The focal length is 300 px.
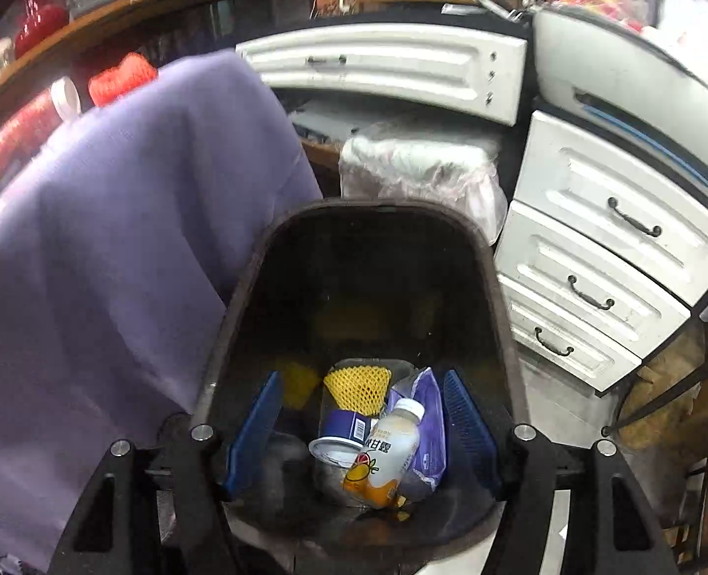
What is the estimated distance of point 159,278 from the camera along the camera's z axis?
0.442 feet

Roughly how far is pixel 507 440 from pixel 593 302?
53.0cm

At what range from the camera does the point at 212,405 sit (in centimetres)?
16.6

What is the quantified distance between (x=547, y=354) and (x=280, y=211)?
655mm

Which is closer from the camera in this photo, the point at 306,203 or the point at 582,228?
the point at 306,203

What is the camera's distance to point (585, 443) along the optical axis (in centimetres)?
51.7

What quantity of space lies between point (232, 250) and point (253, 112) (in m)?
0.115

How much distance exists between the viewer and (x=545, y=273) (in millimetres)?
490

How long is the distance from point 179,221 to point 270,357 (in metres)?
0.156

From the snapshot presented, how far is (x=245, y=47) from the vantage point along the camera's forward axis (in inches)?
23.39

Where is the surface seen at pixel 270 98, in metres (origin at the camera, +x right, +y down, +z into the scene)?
(-0.076, -0.171, 0.229)

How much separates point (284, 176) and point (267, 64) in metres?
0.586

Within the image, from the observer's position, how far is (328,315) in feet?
1.318

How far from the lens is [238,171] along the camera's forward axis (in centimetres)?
20.9

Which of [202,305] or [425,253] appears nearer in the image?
[202,305]

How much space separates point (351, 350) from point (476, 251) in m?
0.292

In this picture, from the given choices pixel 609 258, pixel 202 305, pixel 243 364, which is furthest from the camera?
pixel 609 258

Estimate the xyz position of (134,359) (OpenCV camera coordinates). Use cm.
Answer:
(-11.9, 3.7, 12.9)

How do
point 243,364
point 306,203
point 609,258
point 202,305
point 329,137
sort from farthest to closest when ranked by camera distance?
point 329,137 → point 609,258 → point 306,203 → point 243,364 → point 202,305

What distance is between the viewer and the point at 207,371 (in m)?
0.180

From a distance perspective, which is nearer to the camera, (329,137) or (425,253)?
(425,253)

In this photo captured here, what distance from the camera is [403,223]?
0.968ft

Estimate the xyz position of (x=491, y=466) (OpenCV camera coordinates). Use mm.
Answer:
(36, 46, 63)
